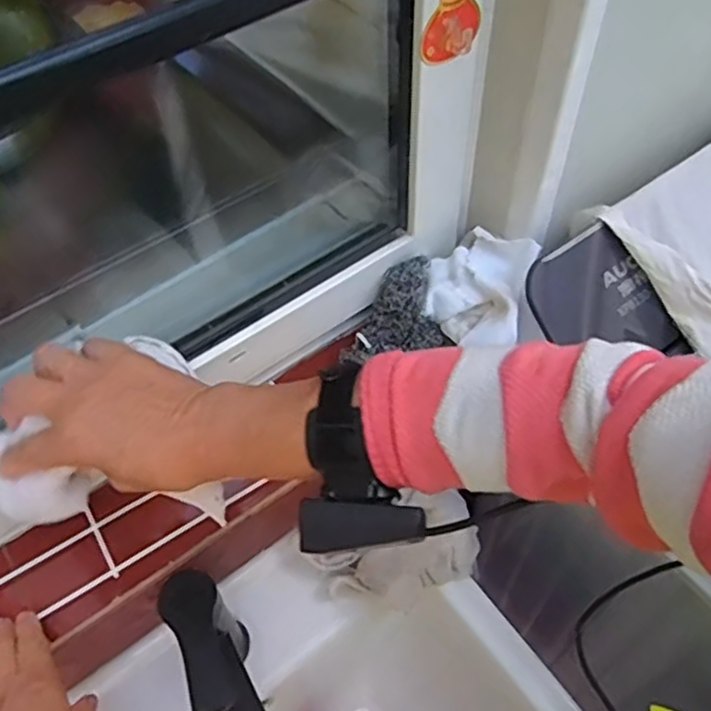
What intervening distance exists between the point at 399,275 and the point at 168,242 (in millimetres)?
468

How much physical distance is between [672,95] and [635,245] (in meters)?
0.601

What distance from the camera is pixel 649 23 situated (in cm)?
94.4

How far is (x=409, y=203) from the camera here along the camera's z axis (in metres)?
0.589

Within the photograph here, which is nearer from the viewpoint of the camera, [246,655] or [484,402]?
[484,402]

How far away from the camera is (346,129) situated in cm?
77.4

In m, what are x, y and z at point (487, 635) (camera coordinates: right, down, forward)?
(0.119, 0.253, 0.622)

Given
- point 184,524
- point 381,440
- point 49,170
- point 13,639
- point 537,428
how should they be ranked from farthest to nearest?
point 49,170 > point 184,524 > point 13,639 > point 381,440 > point 537,428

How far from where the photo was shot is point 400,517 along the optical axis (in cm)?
37.9

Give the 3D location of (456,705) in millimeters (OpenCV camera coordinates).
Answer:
(93, 322, 636)

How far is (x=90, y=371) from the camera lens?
417 millimetres

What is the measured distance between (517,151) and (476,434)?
1.081 ft

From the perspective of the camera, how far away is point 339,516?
1.274 feet

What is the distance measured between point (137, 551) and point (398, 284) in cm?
31.0

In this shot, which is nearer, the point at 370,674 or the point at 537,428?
the point at 537,428

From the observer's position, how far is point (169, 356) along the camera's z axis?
0.471 meters

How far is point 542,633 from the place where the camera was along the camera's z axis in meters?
0.975

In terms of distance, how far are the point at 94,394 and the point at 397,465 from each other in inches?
7.33

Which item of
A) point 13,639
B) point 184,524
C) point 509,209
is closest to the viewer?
point 13,639

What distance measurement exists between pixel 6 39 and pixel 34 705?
32.57 inches

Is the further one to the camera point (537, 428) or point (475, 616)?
point (475, 616)

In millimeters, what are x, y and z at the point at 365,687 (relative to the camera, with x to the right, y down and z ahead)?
(9, 322, 668)

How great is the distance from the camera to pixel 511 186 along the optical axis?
1.991 ft
